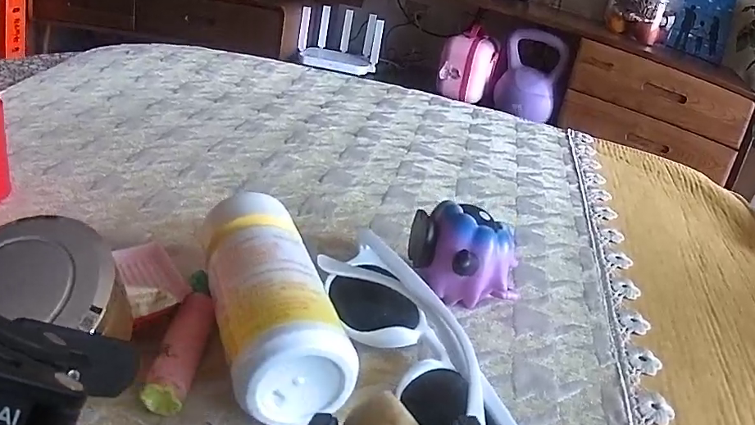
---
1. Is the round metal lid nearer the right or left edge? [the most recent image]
left
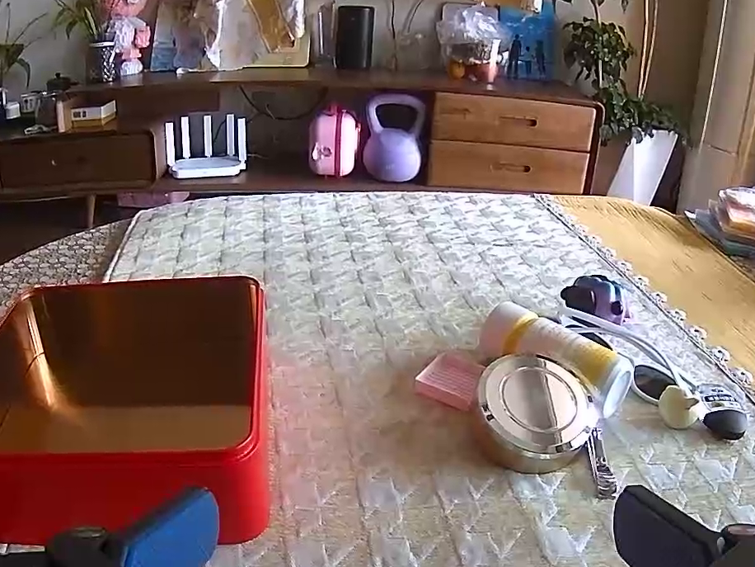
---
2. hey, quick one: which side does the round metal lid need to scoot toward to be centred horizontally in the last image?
left
